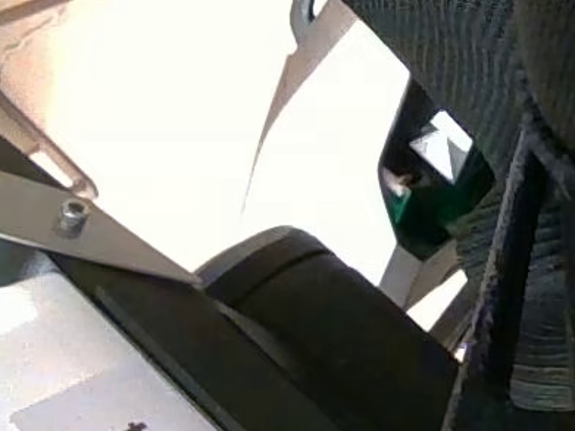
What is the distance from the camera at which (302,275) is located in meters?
0.436

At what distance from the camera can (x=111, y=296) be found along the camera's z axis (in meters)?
0.359

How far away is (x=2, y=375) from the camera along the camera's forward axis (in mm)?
319

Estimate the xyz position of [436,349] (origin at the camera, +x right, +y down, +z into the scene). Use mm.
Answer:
(67, 61, 429)

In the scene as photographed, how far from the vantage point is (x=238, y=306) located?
1.336 feet

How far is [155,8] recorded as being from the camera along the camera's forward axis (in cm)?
151.5

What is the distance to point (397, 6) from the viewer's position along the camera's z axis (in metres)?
0.139

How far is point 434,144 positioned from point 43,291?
1.493 ft

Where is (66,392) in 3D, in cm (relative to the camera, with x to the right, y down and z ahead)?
(-6.5, 5.4, 32.3)

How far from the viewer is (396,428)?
1.261 feet

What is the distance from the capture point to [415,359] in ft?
1.370

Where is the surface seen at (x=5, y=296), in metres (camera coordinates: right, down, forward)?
(-0.091, 0.026, 0.355)

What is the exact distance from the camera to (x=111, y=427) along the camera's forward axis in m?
0.319

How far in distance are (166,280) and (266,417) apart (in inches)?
2.71
